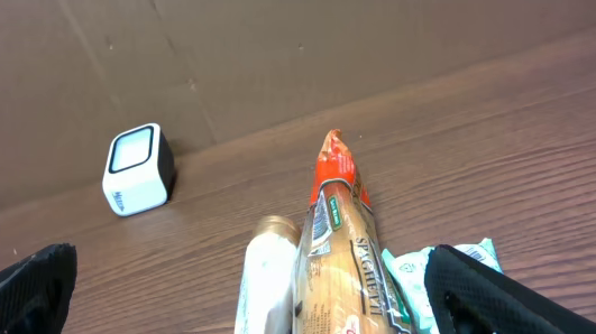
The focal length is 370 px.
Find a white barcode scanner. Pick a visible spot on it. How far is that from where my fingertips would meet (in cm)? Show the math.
Where the fingertips would meet: pixel (248, 265), depth ~ 9.5 cm
White barcode scanner: pixel (138, 173), depth ~ 52.5 cm
Forward = object depth - fingertip depth = 52.5 - 9.5 = 43.0 cm
Right of the fingertips ~ -15.9 cm
Down from the fingertips ~ 2.5 cm
Straight-line distance = sqrt(forward**2 + right**2 + down**2) = sqrt(43.0**2 + (-15.9)**2 + 2.5**2) = 45.9 cm
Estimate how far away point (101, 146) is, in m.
0.702
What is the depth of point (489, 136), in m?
0.408
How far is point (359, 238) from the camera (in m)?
0.273
